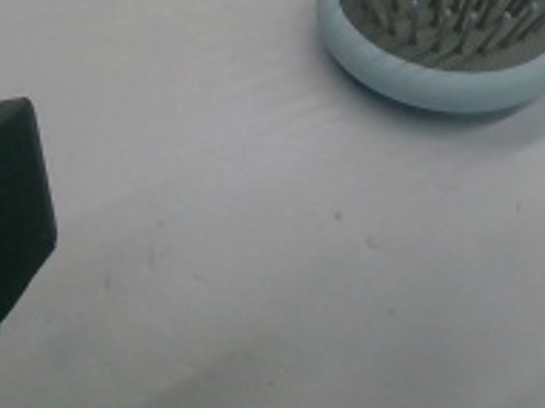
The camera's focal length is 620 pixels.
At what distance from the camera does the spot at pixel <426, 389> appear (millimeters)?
The spot at pixel <426, 389> sits about 119mm away.

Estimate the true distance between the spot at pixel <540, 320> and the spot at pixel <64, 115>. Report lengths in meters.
About 0.122m apart.

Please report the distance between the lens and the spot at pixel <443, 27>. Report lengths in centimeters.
Close to 14.4cm.

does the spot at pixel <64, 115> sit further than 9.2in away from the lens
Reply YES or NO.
NO.

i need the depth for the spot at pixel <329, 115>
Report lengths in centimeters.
15.9cm.

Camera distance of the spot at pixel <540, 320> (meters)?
The depth is 0.126m.

